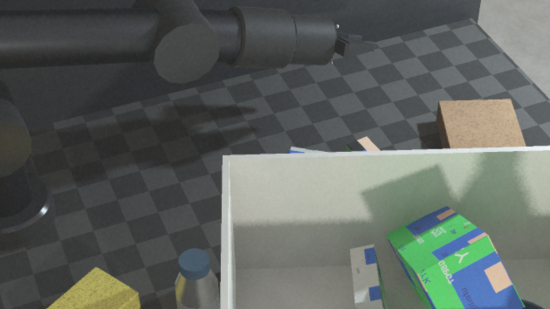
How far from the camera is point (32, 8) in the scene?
1.198m

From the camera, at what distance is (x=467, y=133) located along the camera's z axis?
123.6 cm

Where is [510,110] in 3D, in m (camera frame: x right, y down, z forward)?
(0.302, -0.057, 1.268)

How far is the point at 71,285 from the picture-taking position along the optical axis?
1.106m

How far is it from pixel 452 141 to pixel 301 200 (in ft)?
0.885

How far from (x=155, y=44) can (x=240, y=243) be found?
23.5 cm

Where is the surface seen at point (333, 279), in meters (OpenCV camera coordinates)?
(0.065, 0.139, 1.102)

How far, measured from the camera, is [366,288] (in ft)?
3.235

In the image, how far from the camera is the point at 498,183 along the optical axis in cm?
103.8

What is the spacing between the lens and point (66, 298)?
3.446 feet

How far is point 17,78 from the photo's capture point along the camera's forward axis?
4.104 ft

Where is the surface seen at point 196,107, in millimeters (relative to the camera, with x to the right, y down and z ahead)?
(-104, -62, 1334)

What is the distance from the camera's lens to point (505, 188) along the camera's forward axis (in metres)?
1.043

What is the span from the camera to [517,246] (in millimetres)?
1105
